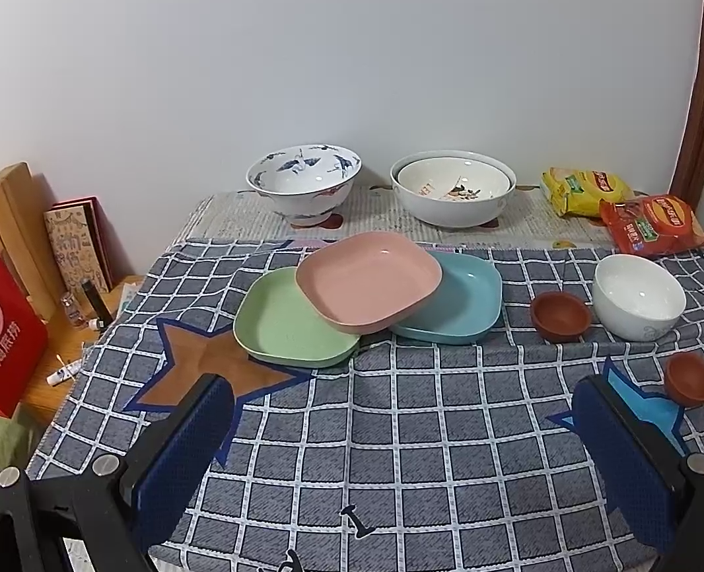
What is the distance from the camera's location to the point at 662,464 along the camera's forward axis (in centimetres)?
6.1

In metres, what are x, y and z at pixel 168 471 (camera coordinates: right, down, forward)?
(-0.041, 0.041, 0.076)

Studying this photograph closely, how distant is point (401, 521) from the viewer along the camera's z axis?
0.280m

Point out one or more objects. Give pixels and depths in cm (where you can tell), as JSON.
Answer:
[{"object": "wooden shelf", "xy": [8, 213]}, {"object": "green plate", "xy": [290, 325], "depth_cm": 45.5}, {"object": "blue plate", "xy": [459, 310], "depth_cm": 45.7}, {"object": "blue-patterned bowl", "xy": [304, 179], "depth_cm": 68.3}, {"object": "pink plate", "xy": [370, 290], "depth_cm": 45.2}, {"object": "white bowl", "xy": [639, 297], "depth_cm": 41.2}]

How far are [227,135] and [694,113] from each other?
92.1cm

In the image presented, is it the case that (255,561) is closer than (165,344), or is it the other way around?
(255,561)

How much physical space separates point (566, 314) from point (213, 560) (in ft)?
1.419

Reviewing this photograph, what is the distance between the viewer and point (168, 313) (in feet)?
1.528

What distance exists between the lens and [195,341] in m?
0.427

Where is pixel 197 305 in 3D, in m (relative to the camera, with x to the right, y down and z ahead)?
(-0.190, 0.025, 0.472)

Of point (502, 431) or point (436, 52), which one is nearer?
point (502, 431)

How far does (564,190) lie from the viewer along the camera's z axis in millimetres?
580

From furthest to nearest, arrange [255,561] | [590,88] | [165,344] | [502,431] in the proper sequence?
[590,88] > [165,344] > [502,431] > [255,561]

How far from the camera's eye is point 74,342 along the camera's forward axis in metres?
0.690

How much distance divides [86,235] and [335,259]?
63.1cm

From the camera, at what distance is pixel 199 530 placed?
0.278 metres

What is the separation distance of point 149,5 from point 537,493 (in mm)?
862

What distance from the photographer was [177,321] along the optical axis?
17.40 inches
